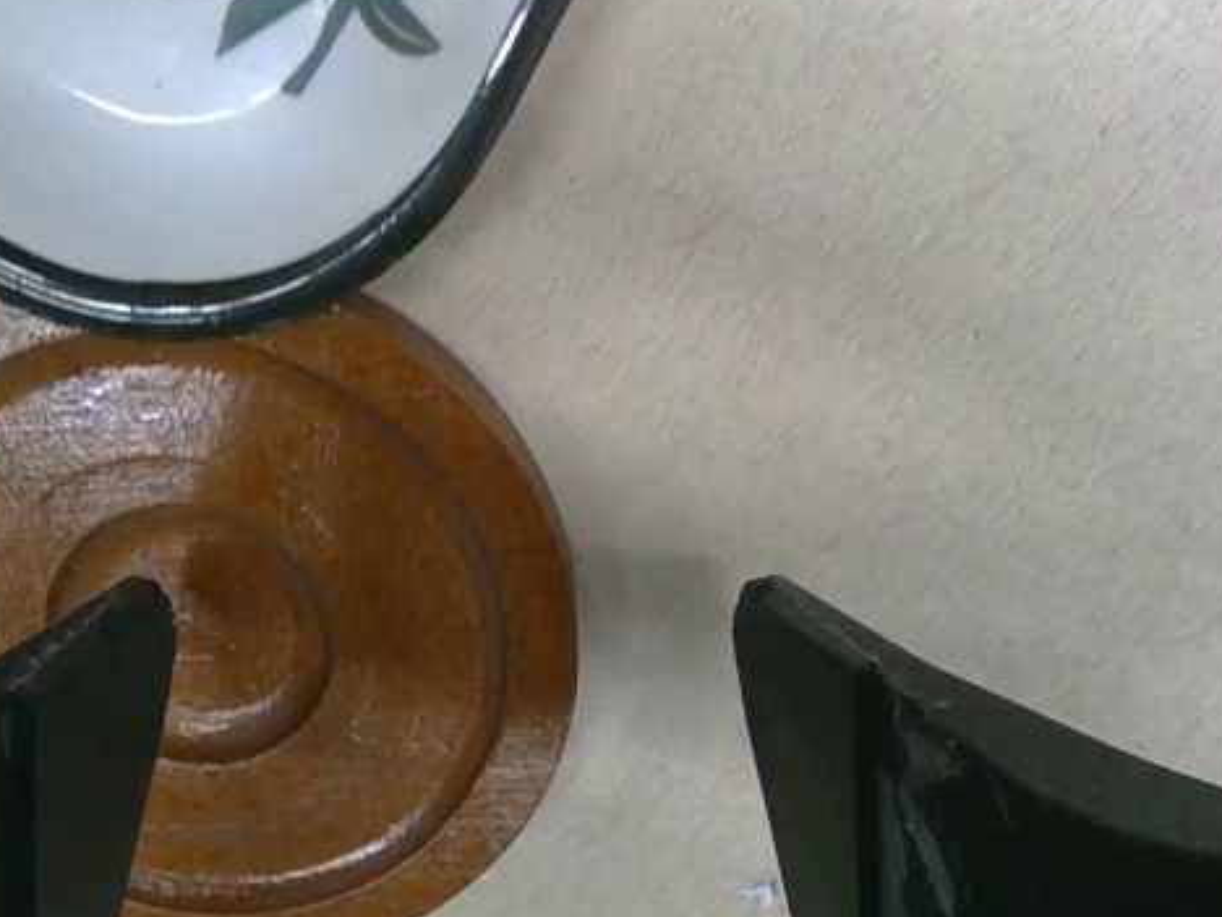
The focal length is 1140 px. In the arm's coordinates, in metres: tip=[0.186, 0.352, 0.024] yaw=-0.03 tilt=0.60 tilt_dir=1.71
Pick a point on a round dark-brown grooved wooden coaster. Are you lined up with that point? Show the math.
Round dark-brown grooved wooden coaster: at (285, 471)
Spot straight below the gripper: (457, 586)
Gap right in the image ≈ -0.022 m
Gap up in the image ≈ 0.015 m
Image right, in the arm's axes = (cos(yaw), sin(yaw)) = (cos(-0.03), sin(-0.03)) = (1.000, -0.030)
Image up, in the arm's axes = (-sin(yaw), cos(yaw)) = (0.030, 1.000)
Move = gap right × image right + gap up × image up = -0.022 × (1.000, -0.030) + 0.015 × (0.030, 1.000) = (-0.022, 0.016) m
New position = tip + move = (0.186, 0.352) + (-0.022, 0.016) = (0.164, 0.368) m
Length of the move = √((-0.022)² + 0.016²) = 0.027 m
Lined up (within 0.02 m)? 0.027 ≥ 0.02, so no
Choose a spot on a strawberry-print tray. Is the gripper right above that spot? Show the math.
Strawberry-print tray: at (131, 66)
Spot straight below the gripper: (457, 586)
Gap right in the image ≈ -0.038 m
Gap up in the image ≈ 0.067 m
Image right, in the arm's axes = (cos(yaw), sin(yaw)) = (cos(-0.03), sin(-0.03)) = (1.000, -0.030)
Image up, in the arm's axes = (-sin(yaw), cos(yaw)) = (0.030, 1.000)
Move = gap right × image right + gap up × image up = -0.038 × (1.000, -0.030) + 0.067 × (0.030, 1.000) = (-0.036, 0.068) m
New position = tip + move = (0.186, 0.352) + (-0.036, 0.068) = (0.150, 0.420) m
Length of the move = √((-0.036)² + 0.068²) = 0.077 m
Lined up (within 0.02 m)? 0.077 ≥ 0.02, so no
